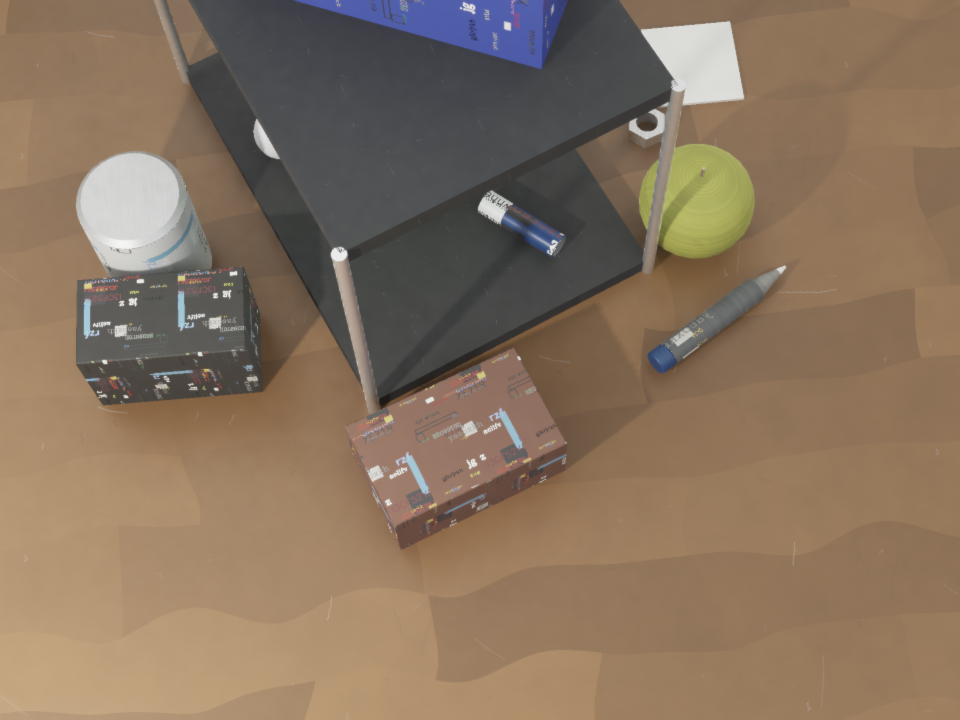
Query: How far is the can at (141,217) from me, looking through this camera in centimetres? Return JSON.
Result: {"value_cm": 108.8}
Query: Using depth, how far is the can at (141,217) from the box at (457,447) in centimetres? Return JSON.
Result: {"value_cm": 26.0}
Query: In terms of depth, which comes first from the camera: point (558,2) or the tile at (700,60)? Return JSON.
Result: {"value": "point (558,2)"}
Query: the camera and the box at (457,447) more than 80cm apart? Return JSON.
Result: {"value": true}
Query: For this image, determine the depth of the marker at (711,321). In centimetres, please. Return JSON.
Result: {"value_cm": 115.1}
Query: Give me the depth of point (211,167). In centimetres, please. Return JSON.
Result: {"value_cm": 122.7}
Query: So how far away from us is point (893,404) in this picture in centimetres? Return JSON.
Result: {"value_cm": 114.4}
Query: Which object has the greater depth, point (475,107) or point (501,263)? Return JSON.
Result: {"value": "point (501,263)"}
